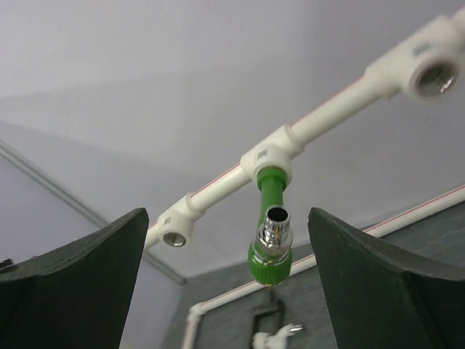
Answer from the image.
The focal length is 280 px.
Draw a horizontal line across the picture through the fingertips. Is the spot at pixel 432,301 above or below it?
below
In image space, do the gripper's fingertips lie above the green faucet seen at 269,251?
yes
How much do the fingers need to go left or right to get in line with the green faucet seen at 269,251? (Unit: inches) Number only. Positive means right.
1.0
